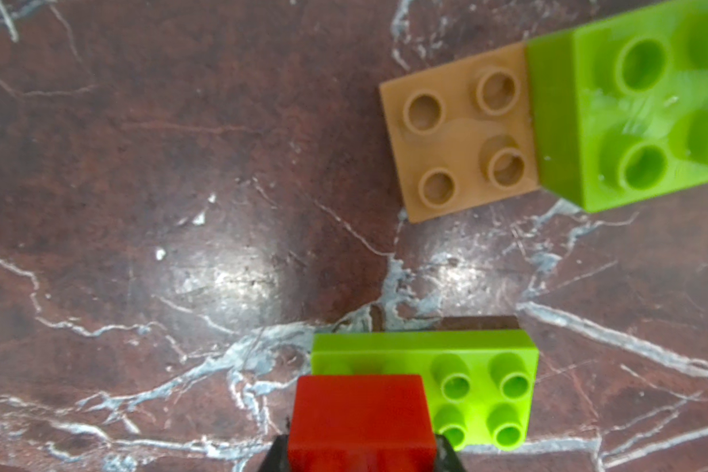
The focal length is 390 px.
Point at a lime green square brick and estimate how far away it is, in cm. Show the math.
Position in the image: (649, 125)
Edges: (633, 11), (684, 188)
Size in pixels = sqrt((684 - 633)^2 + (188 - 11)^2) = 184 px
True size ≈ 3.2 cm
Distance = focal length * true size / size in pixels = 390 * 3.2 / 184 = 6.8 cm
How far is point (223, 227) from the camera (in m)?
0.106
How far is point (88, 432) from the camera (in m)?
0.127
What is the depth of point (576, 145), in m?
0.073
